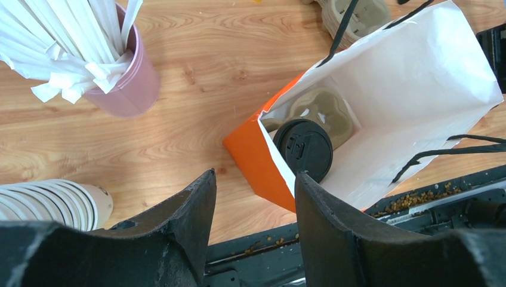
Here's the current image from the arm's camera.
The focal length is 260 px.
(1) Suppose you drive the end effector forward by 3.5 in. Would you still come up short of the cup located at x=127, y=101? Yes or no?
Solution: yes
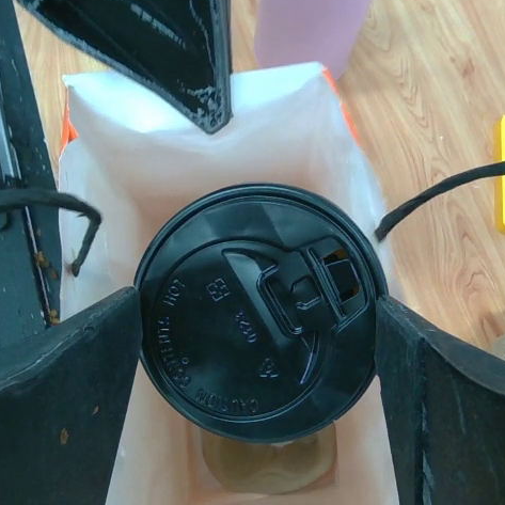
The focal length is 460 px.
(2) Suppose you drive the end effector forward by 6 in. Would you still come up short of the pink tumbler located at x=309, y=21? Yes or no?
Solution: yes
